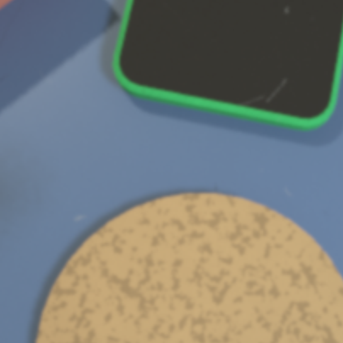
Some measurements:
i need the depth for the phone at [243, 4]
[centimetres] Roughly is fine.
24 centimetres
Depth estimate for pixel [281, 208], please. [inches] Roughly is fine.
9 inches
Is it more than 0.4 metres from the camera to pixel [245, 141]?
No
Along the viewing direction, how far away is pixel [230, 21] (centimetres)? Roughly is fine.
23 centimetres
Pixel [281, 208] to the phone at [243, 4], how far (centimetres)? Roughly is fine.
7 centimetres
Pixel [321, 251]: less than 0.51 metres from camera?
Yes
